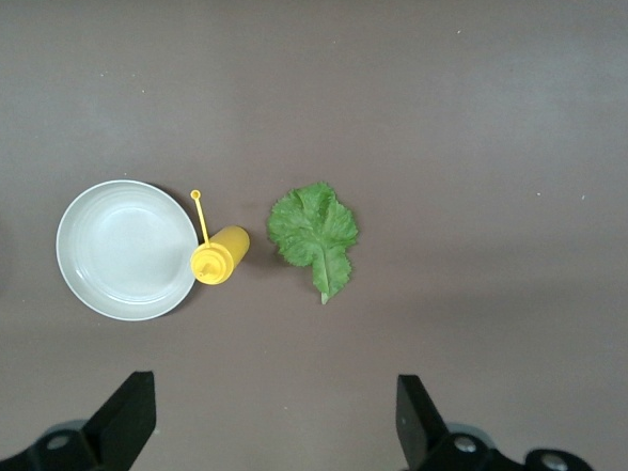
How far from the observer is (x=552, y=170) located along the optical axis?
0.578 m

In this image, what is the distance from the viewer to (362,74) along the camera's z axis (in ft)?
1.810

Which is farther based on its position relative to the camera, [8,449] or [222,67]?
[8,449]

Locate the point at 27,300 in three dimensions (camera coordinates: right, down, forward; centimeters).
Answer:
(-42.1, 9.6, 59.5)

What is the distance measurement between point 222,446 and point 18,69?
615 millimetres

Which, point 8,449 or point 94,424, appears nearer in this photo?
point 94,424

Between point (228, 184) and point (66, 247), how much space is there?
0.787ft

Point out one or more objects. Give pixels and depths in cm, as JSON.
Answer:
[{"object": "lettuce", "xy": [313, 230], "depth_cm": 56.7}]

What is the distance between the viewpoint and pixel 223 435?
2.084 ft

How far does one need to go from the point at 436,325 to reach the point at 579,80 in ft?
1.277

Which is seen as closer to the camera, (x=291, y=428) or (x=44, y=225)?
(x=44, y=225)

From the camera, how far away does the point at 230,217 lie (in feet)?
1.904

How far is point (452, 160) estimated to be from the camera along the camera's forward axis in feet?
1.880

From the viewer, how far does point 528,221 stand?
589mm

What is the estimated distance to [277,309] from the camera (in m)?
0.603

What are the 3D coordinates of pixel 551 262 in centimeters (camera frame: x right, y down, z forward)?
(34.4, 3.9, 60.0)

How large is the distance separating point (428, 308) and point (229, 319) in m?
0.293

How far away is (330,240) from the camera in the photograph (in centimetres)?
56.9
